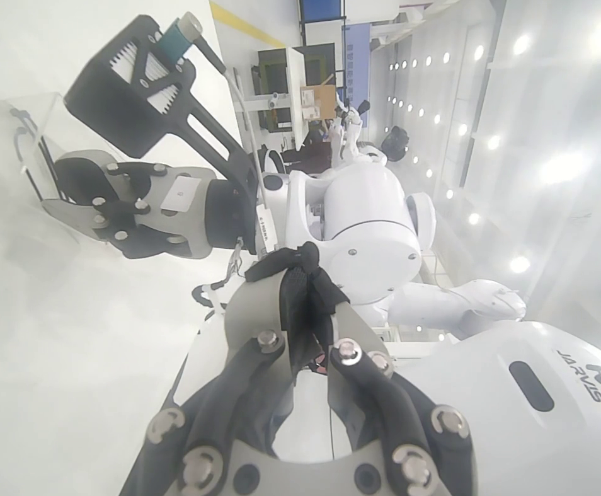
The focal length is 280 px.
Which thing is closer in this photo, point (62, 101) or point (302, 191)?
point (302, 191)

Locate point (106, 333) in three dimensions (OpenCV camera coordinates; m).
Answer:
(-0.197, 0.090, 0.291)

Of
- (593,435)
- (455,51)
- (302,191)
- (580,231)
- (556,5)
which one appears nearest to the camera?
(302,191)

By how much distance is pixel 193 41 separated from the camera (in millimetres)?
158

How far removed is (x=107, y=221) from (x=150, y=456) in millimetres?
194

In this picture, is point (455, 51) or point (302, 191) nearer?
point (302, 191)

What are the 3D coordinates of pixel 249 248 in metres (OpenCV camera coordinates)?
(-0.039, 0.002, 0.222)

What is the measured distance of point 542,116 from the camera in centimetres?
402.9

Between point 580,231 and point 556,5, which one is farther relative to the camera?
point 556,5

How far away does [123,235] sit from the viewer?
0.689ft

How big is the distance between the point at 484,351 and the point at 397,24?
755.3 centimetres

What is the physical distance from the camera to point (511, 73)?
454.0 centimetres

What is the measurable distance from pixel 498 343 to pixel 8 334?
0.553 m

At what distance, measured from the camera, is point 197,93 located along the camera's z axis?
0.545m

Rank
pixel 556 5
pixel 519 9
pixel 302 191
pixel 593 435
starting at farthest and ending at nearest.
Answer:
1. pixel 519 9
2. pixel 556 5
3. pixel 593 435
4. pixel 302 191

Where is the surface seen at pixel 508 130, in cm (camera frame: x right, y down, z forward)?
(334.4, -184.2, 455.6)

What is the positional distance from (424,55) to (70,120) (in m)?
7.722

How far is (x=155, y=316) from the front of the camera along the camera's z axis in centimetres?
36.9

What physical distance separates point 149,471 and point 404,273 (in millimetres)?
197

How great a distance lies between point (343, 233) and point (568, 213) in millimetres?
4979

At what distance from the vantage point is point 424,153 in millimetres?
6446

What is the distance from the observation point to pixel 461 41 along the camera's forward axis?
18.304 ft

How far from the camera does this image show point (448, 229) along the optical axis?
5668 millimetres
